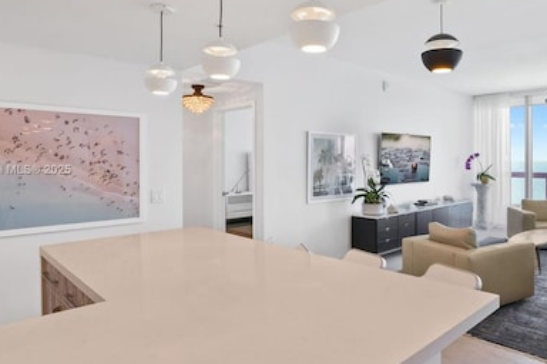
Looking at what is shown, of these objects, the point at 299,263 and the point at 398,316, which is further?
the point at 299,263

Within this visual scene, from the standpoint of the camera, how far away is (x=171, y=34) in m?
3.01

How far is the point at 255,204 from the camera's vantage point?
460 cm

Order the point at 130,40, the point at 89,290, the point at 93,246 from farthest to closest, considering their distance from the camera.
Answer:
the point at 130,40, the point at 93,246, the point at 89,290

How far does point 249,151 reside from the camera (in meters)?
7.61

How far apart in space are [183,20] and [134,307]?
192 centimetres

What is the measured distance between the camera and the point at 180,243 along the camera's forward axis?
259 centimetres

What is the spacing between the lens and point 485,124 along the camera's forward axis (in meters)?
7.27

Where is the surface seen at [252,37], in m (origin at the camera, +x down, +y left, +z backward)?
(-1.06, 0.13, -2.98)

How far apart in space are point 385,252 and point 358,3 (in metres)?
3.66

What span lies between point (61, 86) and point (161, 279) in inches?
97.0

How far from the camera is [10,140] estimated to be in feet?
11.1

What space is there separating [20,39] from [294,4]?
6.98ft

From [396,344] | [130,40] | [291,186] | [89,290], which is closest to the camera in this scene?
[396,344]

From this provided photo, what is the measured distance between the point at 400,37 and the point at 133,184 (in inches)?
118

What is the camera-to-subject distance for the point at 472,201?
7.31 m

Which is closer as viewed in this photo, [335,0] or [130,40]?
[335,0]

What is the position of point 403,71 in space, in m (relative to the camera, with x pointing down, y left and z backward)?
(-1.63, -1.94, -5.63)

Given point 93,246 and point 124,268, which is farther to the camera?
point 93,246

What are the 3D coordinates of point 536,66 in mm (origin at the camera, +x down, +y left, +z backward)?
(-1587, -3588, -4903)

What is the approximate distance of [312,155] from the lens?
490 centimetres

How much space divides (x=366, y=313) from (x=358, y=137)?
4397 millimetres

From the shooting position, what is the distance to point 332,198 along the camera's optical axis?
16.8 feet
